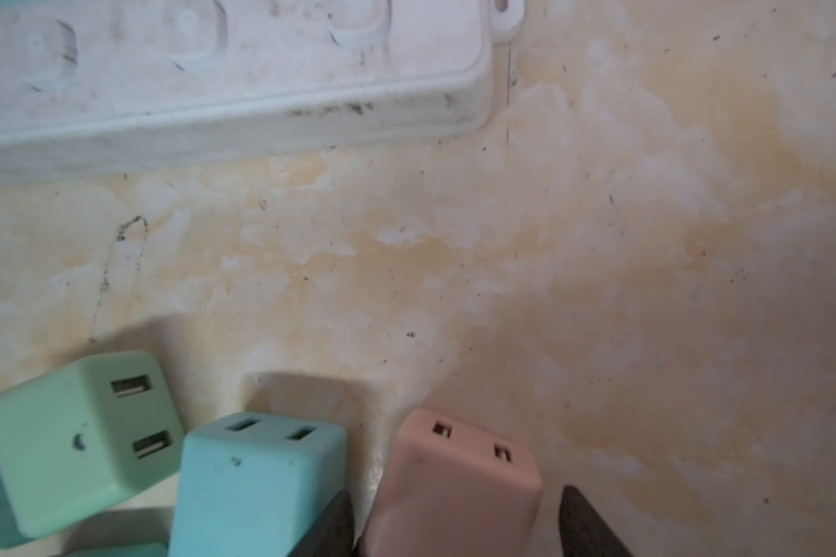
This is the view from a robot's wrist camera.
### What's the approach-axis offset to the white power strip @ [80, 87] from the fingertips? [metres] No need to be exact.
That'd be 0.05 m.

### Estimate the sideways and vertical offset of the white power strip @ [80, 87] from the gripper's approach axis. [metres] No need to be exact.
The gripper should go 0.09 m left and 0.09 m up.

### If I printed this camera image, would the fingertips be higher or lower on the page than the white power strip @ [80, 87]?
The fingertips are lower in the camera image.

